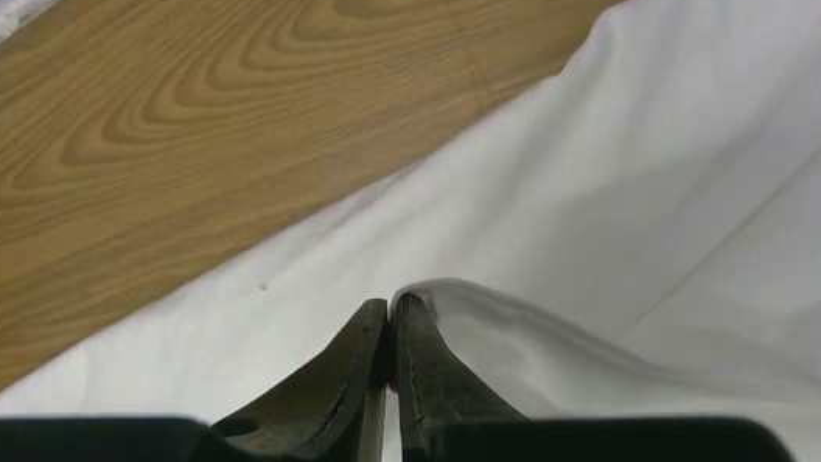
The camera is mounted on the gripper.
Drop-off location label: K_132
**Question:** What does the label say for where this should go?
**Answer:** The label says it should go to K_132.

**Question:** Determine the axial distance between the fingertips and the white shirt located at (661, 210). Report lengths in centimeters. Spell it out.
**Answer:** three centimetres

**Question:** The white shirt located at (661, 210): left or right of the hand?
**Answer:** right

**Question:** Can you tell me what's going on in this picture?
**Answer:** A dark two-fingered gripper is holding a fold of white fabric that is spread over a brown wood-grain surface.

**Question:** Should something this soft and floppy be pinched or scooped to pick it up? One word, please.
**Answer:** Pinched

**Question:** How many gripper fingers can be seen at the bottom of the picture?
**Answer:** Two fingers

